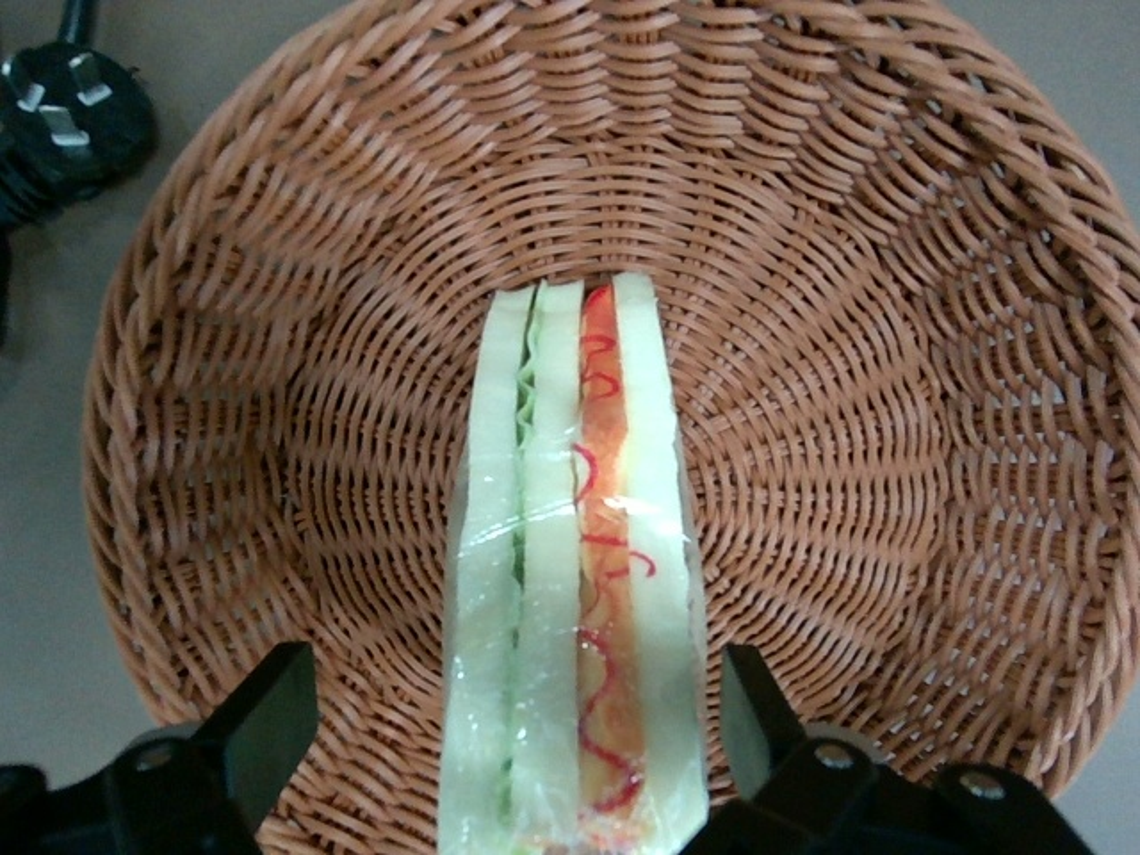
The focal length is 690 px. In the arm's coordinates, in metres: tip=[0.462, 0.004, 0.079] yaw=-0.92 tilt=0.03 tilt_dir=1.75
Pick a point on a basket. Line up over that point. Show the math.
Basket: pixel (887, 250)
Spot straight below the gripper: (523, 658)
Gap right in the image ≈ 0.107 m
Gap up in the image ≈ 0.099 m
Image right, in the arm's axes = (cos(yaw), sin(yaw)) = (cos(-0.92), sin(-0.92)) = (0.606, -0.796)
Image up, in the arm's axes = (-sin(yaw), cos(yaw)) = (0.796, 0.606)
Move = gap right · image right + gap up · image up = 0.107 · (0.606, -0.796) + 0.099 · (0.796, 0.606) = (0.144, -0.025) m
Goal = tip + move = (0.462, 0.004) + (0.144, -0.025) = (0.606, -0.021) m
Length of the move = √(0.144² + (-0.025)²) = 0.146 m
Lined up before the move (within 0.02 m)? 0.146 ≥ 0.02, so no
